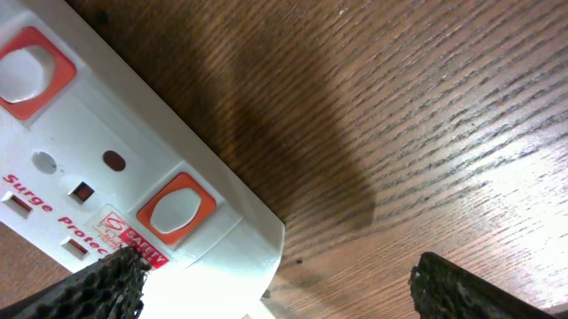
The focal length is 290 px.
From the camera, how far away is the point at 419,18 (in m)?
0.085

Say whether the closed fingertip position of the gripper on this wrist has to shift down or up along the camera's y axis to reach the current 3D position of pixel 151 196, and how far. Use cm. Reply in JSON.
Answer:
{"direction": "up", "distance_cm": 2.3}

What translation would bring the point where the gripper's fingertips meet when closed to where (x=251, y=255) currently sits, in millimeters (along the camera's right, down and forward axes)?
(-10, -2, 3)

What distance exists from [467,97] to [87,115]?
0.115 meters

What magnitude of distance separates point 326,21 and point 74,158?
0.279ft

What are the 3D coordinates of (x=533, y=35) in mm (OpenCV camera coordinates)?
(74, -36, 84)

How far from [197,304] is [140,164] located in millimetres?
57

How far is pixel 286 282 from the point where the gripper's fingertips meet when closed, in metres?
0.044

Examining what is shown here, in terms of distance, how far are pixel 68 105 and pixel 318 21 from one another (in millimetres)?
75

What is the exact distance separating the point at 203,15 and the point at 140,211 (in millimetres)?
64

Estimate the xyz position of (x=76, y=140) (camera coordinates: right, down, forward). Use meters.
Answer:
(-0.059, -0.005, 0.082)

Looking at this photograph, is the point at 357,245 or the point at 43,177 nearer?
the point at 43,177

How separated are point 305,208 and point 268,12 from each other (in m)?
0.072

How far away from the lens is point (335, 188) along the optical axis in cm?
11.0

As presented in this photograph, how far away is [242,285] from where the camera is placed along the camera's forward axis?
0.102 meters

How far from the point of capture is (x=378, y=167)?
10.6 cm

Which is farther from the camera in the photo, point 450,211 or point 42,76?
point 450,211

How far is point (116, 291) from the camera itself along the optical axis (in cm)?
8.1

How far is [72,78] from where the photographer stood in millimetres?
78

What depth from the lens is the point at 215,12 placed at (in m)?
0.088

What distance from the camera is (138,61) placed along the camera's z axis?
0.096 meters

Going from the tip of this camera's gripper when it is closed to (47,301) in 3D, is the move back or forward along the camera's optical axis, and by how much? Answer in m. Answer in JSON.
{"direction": "back", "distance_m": 0.035}

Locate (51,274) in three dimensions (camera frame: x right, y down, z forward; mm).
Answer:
(-118, 59, 146)

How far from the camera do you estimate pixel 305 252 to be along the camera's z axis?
125 millimetres

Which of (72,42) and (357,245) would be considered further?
(357,245)
